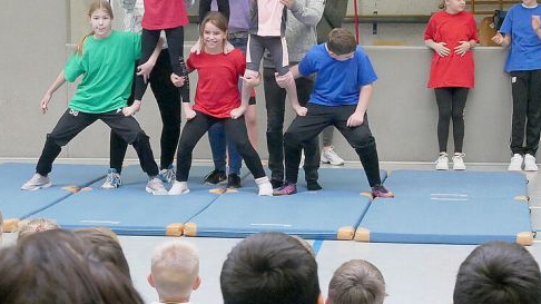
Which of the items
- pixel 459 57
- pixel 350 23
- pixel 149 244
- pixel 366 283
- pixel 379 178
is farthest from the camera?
pixel 350 23

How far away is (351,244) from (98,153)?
4.81m

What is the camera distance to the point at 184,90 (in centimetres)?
1010

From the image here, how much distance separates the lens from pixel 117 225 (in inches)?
327

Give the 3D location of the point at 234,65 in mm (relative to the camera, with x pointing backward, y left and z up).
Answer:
(-9678, 277, 664)

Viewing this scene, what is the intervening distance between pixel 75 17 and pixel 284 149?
10.1 ft

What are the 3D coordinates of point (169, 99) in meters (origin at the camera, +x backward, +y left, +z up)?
(-10.24, 0.82, 0.42)

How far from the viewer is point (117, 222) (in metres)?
8.42

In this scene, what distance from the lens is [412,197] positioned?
955cm

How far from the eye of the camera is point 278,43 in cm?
981

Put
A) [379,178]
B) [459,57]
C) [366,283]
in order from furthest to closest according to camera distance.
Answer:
[459,57] → [379,178] → [366,283]

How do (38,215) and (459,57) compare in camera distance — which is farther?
(459,57)

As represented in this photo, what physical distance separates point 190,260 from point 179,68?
606cm

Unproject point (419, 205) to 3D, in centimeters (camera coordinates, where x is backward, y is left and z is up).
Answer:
(-915, -107, -38)

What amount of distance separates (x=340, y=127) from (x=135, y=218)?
189cm

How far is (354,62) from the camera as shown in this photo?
9.55m

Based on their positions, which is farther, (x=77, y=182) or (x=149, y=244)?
(x=77, y=182)

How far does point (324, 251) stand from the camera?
25.3 feet

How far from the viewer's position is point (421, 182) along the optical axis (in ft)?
34.0

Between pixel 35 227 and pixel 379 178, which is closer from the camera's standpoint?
pixel 35 227

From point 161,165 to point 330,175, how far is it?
1487 mm

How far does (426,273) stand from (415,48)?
196 inches

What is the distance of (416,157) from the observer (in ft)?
39.1
